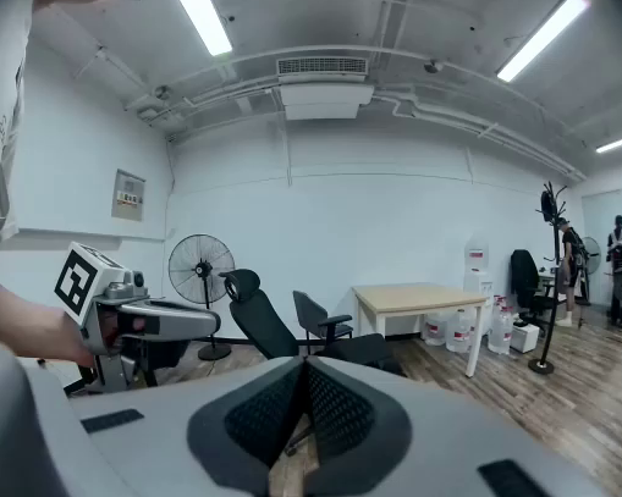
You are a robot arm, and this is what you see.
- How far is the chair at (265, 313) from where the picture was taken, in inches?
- around 39.5 inches
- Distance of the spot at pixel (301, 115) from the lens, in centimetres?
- around 206.7 centimetres
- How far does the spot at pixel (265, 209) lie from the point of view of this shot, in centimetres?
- around 227.5 centimetres
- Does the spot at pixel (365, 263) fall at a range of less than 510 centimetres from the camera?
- yes
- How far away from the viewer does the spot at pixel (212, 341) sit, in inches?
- around 76.8 inches
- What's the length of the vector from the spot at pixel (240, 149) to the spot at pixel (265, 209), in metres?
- around 0.980 metres
